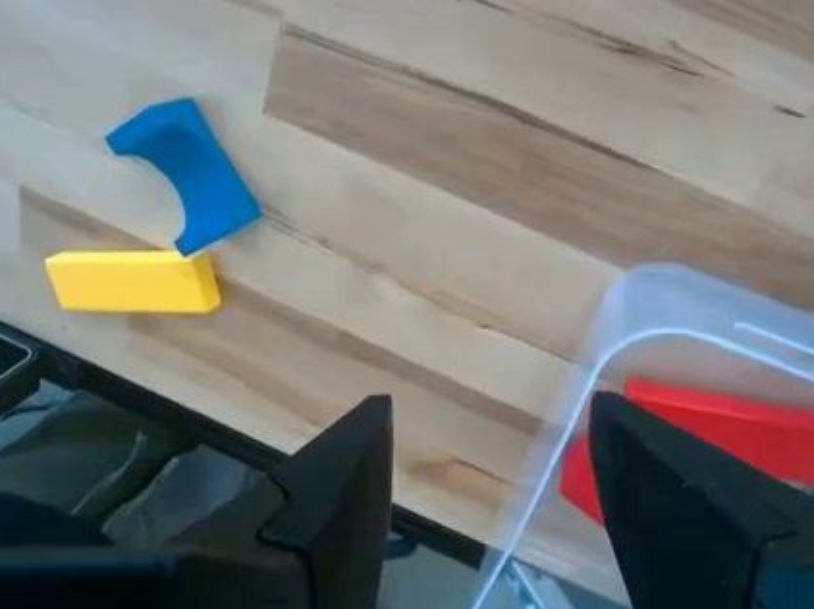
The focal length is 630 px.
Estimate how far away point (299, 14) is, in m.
0.256
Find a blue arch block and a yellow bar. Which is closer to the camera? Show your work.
Blue arch block: pixel (166, 135), depth ≈ 26.8 cm
Yellow bar: pixel (149, 280), depth ≈ 31.3 cm
Compare the depths: 26.8 < 31.3
Closer: blue arch block
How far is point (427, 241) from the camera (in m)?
0.286
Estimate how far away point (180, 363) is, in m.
0.349
